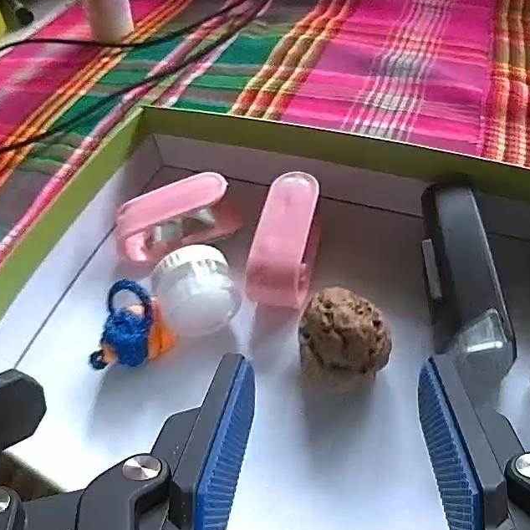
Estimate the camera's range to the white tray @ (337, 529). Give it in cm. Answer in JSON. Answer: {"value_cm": 12.8}
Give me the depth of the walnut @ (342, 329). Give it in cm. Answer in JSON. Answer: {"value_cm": 13.9}
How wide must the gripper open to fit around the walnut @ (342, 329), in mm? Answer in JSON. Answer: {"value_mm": 27}
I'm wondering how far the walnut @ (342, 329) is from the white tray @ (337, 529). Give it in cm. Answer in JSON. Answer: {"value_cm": 5.8}
